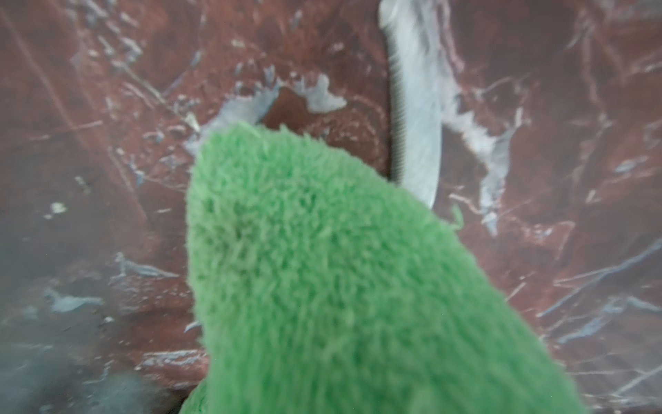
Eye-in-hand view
Question: So how far away from us is the spot at [259, 78] in this picture? Use centimeters.
Answer: around 6 centimeters

Question: Using depth, how far is the grey blade at [417, 118] from the spot at [154, 250]? Use centimeters.
Answer: around 11 centimeters

Question: How far would I have to move to get from the spot at [90, 274] to the spot at [259, 78] in a straight line? Use centimeters.
Answer: around 11 centimeters

